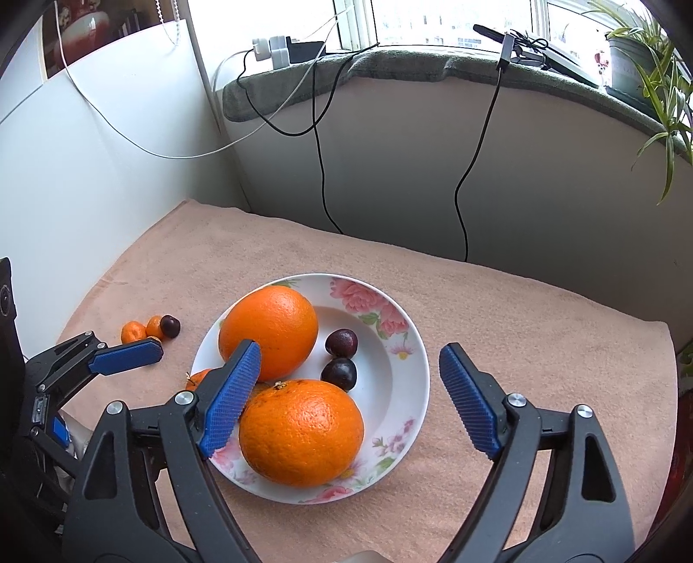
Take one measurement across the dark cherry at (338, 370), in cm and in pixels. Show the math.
True span ≈ 2.2 cm
Endpoints: (326, 365), (356, 379)
Span in pixels = √((356 − 326)² + (379 − 365)²) = 33 px
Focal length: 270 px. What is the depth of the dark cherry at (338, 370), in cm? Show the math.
Depth = focal length × true span / span in pixels = 270 × 2.2 / 33 = 18.0 cm
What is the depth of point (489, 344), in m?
0.188
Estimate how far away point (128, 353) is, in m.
0.125
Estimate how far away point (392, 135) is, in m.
0.317
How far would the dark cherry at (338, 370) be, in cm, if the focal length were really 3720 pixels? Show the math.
Depth = focal length × true span / span in pixels = 3720 × 2.2 / 33 = 248.0 cm
